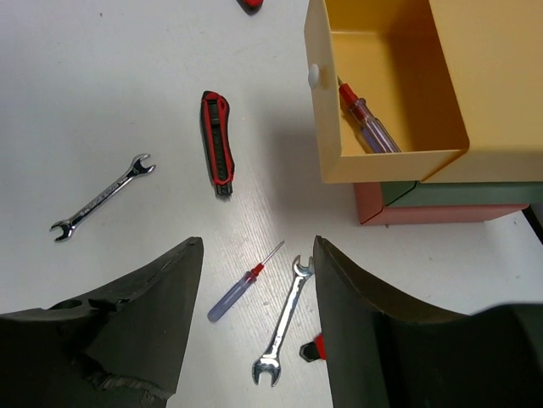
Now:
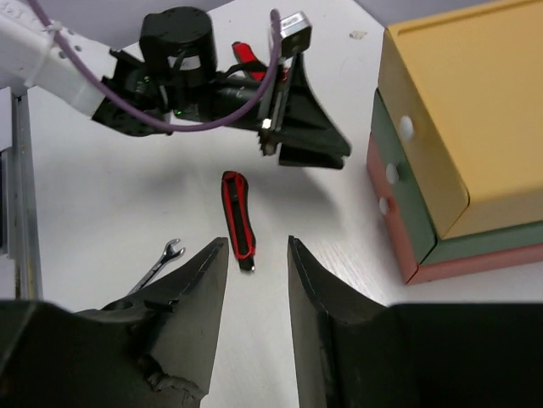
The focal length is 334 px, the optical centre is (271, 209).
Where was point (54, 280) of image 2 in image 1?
out of view
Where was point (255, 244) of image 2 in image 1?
[234, 170]
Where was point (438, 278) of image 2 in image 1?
[396, 225]
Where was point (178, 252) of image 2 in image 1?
[147, 168]
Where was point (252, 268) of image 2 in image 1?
[230, 195]
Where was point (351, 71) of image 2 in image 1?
hidden
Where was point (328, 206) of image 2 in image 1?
[308, 146]
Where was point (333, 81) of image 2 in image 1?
hidden
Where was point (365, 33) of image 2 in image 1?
out of view
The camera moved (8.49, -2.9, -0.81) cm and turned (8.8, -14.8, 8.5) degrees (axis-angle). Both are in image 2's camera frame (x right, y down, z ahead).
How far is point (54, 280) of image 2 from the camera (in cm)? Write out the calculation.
Match in image 1: out of view, so can't triangulate
Estimated depth ~ 48.0 cm
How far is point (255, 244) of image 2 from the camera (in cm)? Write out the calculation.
Match in image 1: (234, 170)
Lens distortion: small
With the camera's turn undone = (234, 170) rotated by (-8.8, 14.8, -8.5) degrees = (319, 221)
Parallax in x = 319 - 255 = 64 px
Pixels from centre = 319 - 271 = 48 px
Depth = (focal length * move right - pixels from centre * move ahead) / parallax = (334 * 8.49 - 48 * (-0.81)) / 64 = (2835.66 - (-38.88)) / 64 = 2874.54 / 64 = 44.9 cm
